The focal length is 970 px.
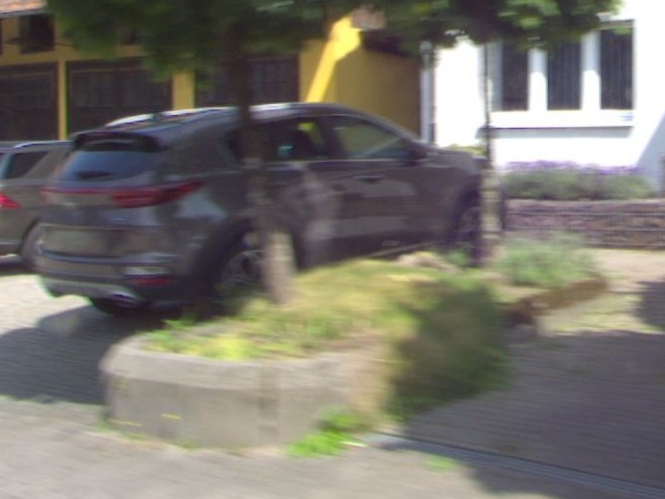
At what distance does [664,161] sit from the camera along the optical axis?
993 centimetres

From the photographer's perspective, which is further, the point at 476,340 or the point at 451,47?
the point at 451,47

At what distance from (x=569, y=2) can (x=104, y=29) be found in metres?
3.13

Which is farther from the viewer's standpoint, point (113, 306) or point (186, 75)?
point (113, 306)

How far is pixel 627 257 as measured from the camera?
9.47 metres

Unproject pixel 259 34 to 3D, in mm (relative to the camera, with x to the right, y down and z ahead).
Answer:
(-449, -1339, 6464)

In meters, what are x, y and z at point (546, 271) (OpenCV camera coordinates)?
(1.58, 0.16, 7.11)

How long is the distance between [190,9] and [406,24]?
4.90 ft

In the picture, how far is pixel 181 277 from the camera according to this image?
7282mm

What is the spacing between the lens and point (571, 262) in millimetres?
7369

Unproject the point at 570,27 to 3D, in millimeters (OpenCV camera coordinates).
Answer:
(1886, -1704, 7531)

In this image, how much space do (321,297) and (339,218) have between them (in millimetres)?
2415

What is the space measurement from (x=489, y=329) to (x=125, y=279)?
2711 mm

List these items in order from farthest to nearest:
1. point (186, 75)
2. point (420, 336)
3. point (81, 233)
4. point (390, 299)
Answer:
point (81, 233) > point (186, 75) > point (390, 299) > point (420, 336)

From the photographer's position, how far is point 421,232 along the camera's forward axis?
29.0 feet

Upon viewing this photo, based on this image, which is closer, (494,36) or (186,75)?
(186,75)

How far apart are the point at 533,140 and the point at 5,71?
52.1 ft

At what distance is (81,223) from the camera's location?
300 inches

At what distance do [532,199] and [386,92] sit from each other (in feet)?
26.6

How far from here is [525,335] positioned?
21.1 feet

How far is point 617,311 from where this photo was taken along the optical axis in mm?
7048

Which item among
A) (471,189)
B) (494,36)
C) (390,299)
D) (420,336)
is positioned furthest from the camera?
(471,189)

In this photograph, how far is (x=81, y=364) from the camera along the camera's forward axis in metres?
7.29
